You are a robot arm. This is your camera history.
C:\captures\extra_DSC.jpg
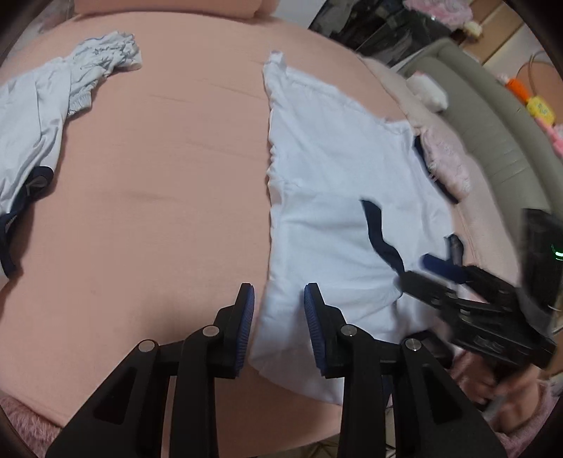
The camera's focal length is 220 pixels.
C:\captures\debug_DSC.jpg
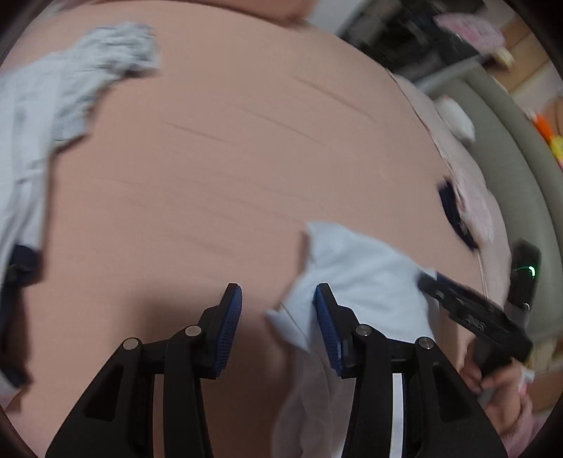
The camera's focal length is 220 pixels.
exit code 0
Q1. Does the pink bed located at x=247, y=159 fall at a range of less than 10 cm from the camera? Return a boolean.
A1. False

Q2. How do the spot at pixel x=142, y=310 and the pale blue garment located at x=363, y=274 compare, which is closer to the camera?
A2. The spot at pixel x=142, y=310.

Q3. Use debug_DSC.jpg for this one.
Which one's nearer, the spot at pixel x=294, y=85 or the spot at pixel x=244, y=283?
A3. The spot at pixel x=244, y=283.

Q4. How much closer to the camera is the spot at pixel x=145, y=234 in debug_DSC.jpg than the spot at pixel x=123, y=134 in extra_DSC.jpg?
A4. 3.4 cm.

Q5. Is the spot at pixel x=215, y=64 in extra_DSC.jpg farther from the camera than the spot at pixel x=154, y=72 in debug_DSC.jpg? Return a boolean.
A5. True

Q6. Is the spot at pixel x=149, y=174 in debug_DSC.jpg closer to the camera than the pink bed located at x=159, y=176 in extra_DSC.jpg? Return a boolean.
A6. True

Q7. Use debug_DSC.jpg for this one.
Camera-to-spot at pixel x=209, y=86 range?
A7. 16.7 cm.

